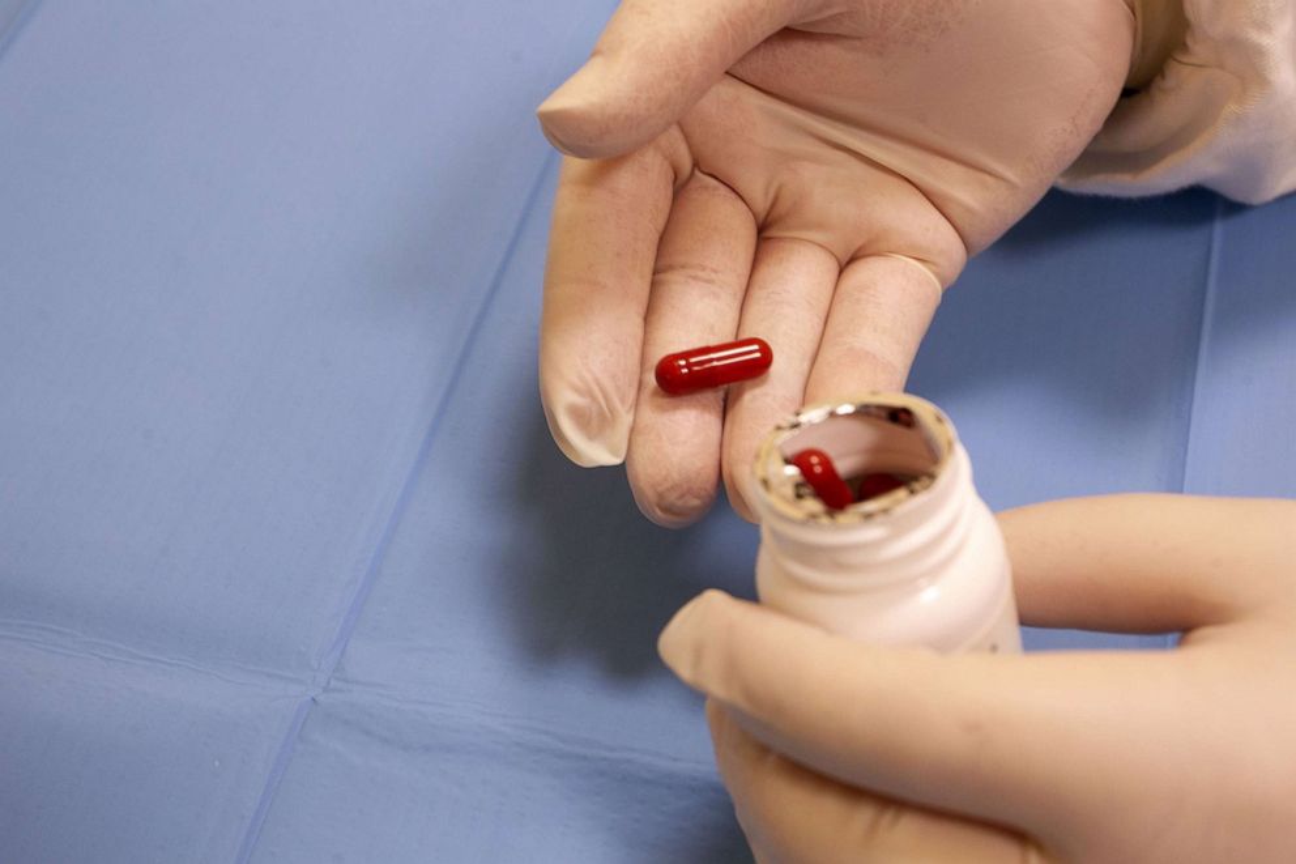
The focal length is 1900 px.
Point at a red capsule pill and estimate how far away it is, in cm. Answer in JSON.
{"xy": [713, 366], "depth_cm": 36.6}
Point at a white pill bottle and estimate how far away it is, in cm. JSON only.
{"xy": [886, 535], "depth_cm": 26.2}
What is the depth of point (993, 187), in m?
0.405
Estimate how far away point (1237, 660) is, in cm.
29.1
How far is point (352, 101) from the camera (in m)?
0.489
